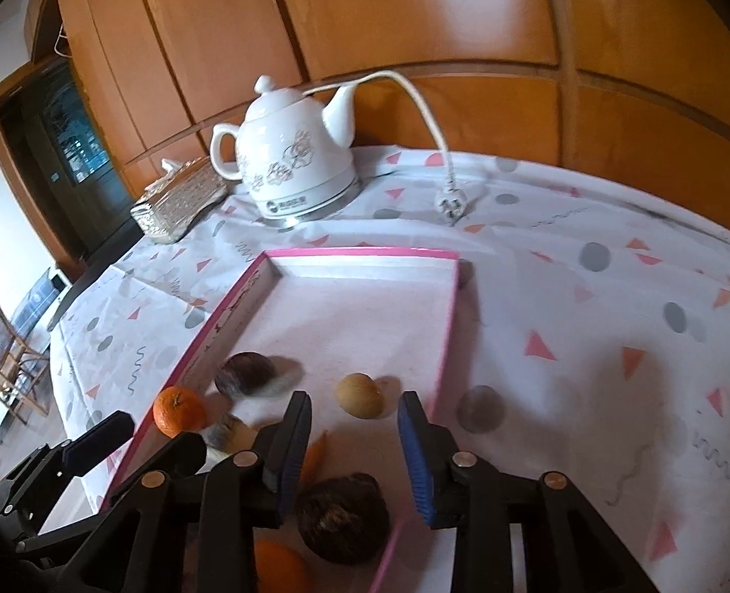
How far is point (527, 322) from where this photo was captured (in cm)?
20.2

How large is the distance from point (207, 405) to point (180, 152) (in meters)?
0.795

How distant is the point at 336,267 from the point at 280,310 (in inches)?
2.42

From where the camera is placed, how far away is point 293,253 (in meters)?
0.283

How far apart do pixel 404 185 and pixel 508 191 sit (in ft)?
0.439

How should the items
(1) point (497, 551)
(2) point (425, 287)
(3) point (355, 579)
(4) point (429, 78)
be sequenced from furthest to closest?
(4) point (429, 78), (2) point (425, 287), (3) point (355, 579), (1) point (497, 551)

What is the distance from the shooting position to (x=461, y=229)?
11.03 inches

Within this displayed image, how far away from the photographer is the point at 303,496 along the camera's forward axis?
0.135 meters

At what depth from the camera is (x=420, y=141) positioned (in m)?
0.408

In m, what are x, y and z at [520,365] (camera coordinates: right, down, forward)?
(0.100, 0.043, 0.181)

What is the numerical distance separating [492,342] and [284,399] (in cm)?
14.5

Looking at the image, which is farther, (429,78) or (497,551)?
(429,78)

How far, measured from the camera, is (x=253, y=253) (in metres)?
0.341

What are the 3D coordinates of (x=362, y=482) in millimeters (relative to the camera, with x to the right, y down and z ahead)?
(0, 89, 132)

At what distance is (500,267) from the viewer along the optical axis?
235 millimetres

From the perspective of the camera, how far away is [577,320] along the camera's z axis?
0.195 m

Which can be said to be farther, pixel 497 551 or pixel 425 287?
pixel 425 287

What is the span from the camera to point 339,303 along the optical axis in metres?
0.254

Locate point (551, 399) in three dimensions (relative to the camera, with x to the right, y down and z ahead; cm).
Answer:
(11.5, 6.1, 15.9)

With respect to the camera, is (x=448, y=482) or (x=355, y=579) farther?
(x=355, y=579)

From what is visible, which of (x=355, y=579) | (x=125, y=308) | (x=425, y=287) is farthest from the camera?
(x=125, y=308)

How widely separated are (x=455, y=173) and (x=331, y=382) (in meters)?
0.304
